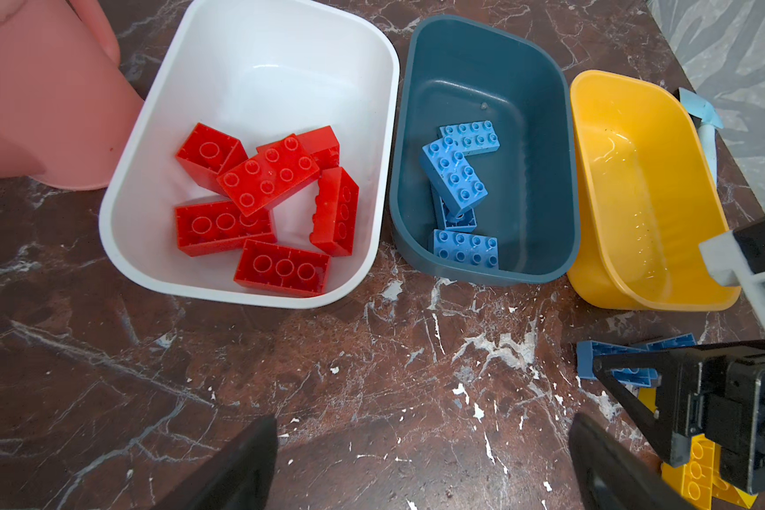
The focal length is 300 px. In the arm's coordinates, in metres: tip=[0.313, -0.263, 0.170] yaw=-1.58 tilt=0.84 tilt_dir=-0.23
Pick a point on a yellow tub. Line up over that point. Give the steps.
Yellow tub: at (651, 210)
Spot straight below the gripper: (370, 402)
Error right in the image ~ 0.332 m
Error up in the image ~ 0.197 m
Image right, in the arm's axes = (cos(yaw), sin(yaw)) = (cos(-1.58), sin(-1.58)) = (-0.009, -1.000)
Image up, in the arm's axes = (-sin(yaw), cos(yaw)) = (1.000, -0.009)
Move = error right * image right + error up * image up = 0.332 * (-0.009, -1.000) + 0.197 * (1.000, -0.009) = (0.194, -0.334) m
New position = tip + move = (0.313, -0.263) + (0.194, -0.334) = (0.507, -0.597) m
Distance to move = sqrt(0.194**2 + (-0.334)**2) = 0.386 m
Lined up before moving (within 0.02 m)? 0.386 >= 0.02, so no
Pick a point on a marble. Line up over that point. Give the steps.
Marble: at (422, 391)
Spot straight below the gripper: (370, 402)
Error right in the image ~ 0.042 m
Error up in the image ~ 0.007 m
Image right, in the arm's axes = (cos(yaw), sin(yaw)) = (cos(-1.58), sin(-1.58)) = (-0.009, -1.000)
Image up, in the arm's axes = (-sin(yaw), cos(yaw)) = (1.000, -0.009)
Move = error right * image right + error up * image up = 0.042 * (-0.009, -1.000) + 0.007 * (1.000, -0.009) = (0.007, -0.042) m
New position = tip + move = (0.313, -0.263) + (0.007, -0.042) = (0.320, -0.305) m
Distance to move = sqrt(0.007**2 + (-0.042)**2) = 0.043 m
Lined up before moving (within 0.02 m)? 0.043 >= 0.02, so no
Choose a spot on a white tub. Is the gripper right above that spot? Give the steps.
White tub: at (272, 69)
Spot straight below the gripper: (370, 402)
Error right in the image ~ -0.113 m
Error up in the image ~ 0.284 m
Image right, in the arm's axes = (cos(yaw), sin(yaw)) = (cos(-1.58), sin(-1.58)) = (-0.009, -1.000)
Image up, in the arm's axes = (-sin(yaw), cos(yaw)) = (1.000, -0.009)
Move = error right * image right + error up * image up = -0.113 * (-0.009, -1.000) + 0.284 * (1.000, -0.009) = (0.285, 0.110) m
New position = tip + move = (0.313, -0.263) + (0.285, 0.110) = (0.598, -0.153) m
Distance to move = sqrt(0.285**2 + 0.110**2) = 0.305 m
Lined up (within 0.02 m)? 0.305 >= 0.02, so no
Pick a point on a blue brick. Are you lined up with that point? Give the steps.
Blue brick: at (469, 249)
Spot straight below the gripper: (370, 402)
Error right in the image ~ 0.080 m
Error up in the image ~ 0.120 m
Image right, in the arm's axes = (cos(yaw), sin(yaw)) = (cos(-1.58), sin(-1.58)) = (-0.009, -1.000)
Image up, in the arm's axes = (-sin(yaw), cos(yaw)) = (1.000, -0.009)
Move = error right * image right + error up * image up = 0.080 * (-0.009, -1.000) + 0.120 * (1.000, -0.009) = (0.119, -0.081) m
New position = tip + move = (0.313, -0.263) + (0.119, -0.081) = (0.432, -0.344) m
Distance to move = sqrt(0.119**2 + (-0.081)**2) = 0.144 m
Lined up (within 0.02 m)? 0.144 >= 0.02, so no
